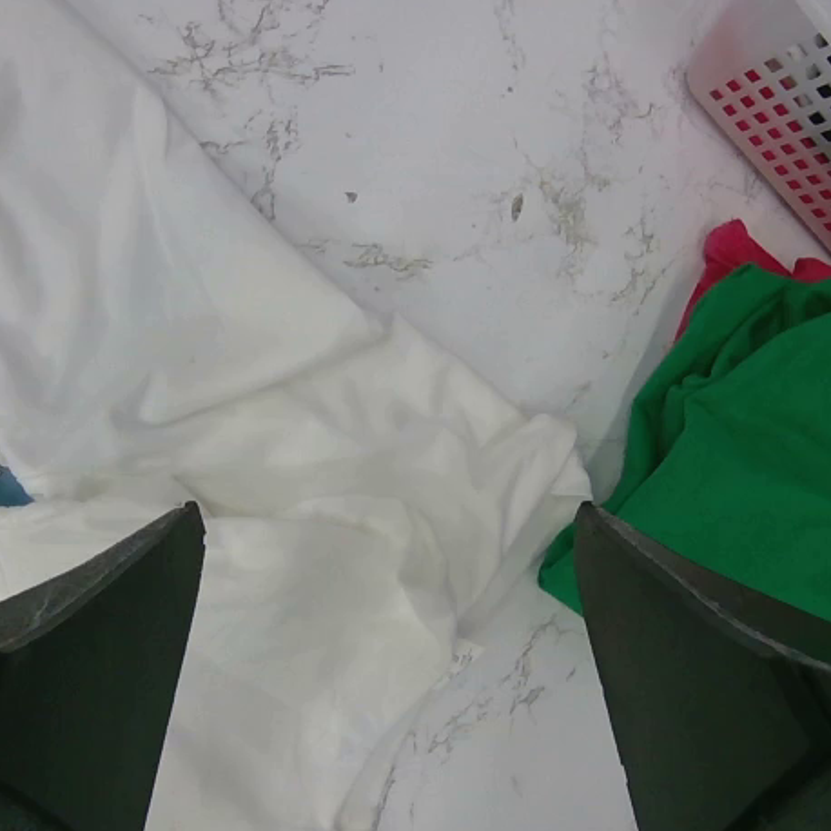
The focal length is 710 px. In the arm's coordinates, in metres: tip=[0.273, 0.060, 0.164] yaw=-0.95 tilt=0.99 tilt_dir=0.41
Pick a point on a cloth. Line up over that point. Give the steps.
Cloth: at (29, 227)
Spot straight below the gripper: (284, 514)
Offset right in the image ~ -0.095 m
Offset up in the image ~ 0.107 m
Image right, in the arm's axes = (cos(yaw), sin(yaw)) = (cos(-0.95), sin(-0.95)) = (0.582, -0.813)
Image up, in the arm's axes = (-sin(yaw), cos(yaw)) = (0.813, 0.582)
Move = offset right * image right + offset up * image up = -0.095 * (0.582, -0.813) + 0.107 * (0.813, 0.582) = (0.032, 0.140) m
New position = tip + move = (0.273, 0.060) + (0.032, 0.140) = (0.305, 0.200) m
Length of the move = sqrt(0.032**2 + 0.140**2) = 0.144 m
Lined up before moving (within 0.02 m)? 0.144 >= 0.02, so no
